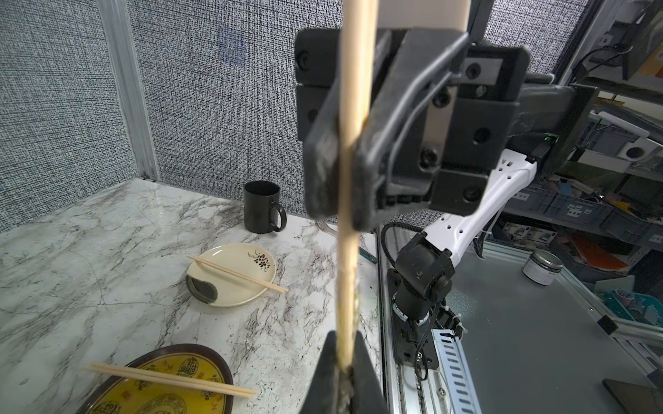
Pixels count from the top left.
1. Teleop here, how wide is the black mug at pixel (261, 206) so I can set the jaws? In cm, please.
8.8
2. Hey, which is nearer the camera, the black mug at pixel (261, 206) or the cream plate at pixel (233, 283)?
cream plate
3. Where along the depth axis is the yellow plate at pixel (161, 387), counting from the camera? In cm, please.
27.1
